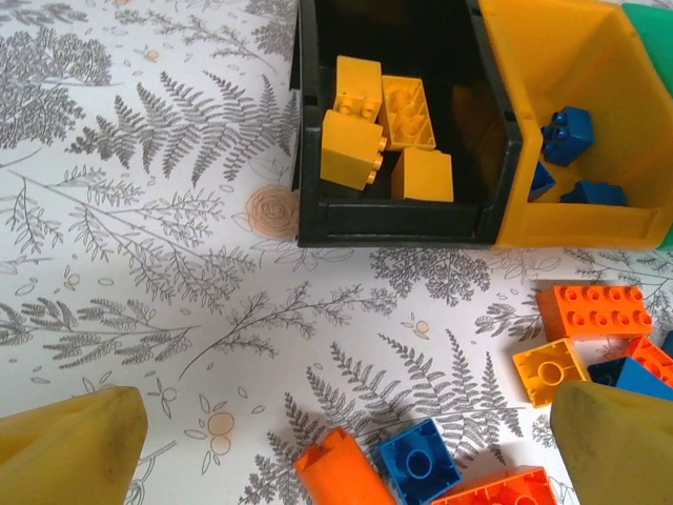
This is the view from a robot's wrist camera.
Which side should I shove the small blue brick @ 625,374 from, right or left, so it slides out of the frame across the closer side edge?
Left.
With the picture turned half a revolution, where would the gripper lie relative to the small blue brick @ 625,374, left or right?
Right.
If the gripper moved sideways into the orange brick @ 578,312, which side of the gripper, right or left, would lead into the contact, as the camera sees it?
Right.
